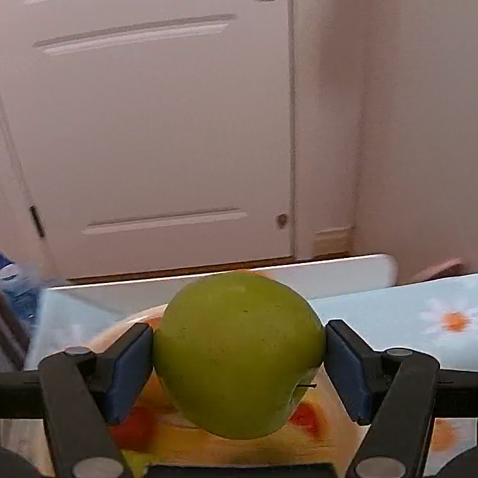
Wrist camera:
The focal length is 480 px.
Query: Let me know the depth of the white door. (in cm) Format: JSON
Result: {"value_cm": 106.5}
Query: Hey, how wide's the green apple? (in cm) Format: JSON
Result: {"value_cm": 4.9}
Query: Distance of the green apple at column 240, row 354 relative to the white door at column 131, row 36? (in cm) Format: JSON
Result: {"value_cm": 108.7}
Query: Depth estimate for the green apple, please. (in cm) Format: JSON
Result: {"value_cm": 12.5}
